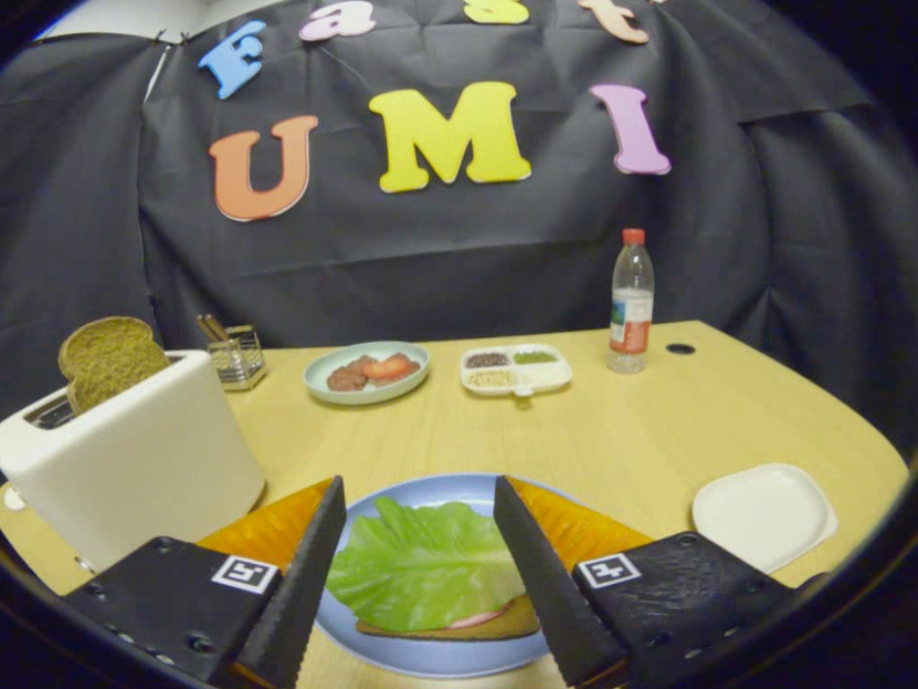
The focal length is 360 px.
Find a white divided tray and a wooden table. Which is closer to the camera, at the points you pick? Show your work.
White divided tray: pixel (515, 368), depth ~ 53.0 cm
Wooden table: pixel (595, 430), depth ~ 35.9 cm
Comparison: 35.9 < 53.0
Closer: wooden table
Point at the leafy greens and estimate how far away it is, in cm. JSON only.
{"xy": [419, 569], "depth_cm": 18.8}
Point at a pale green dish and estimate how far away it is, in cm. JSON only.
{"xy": [366, 371], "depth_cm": 56.8}
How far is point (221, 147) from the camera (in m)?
0.73
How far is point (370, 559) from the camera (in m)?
0.20
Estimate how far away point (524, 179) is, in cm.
74.2
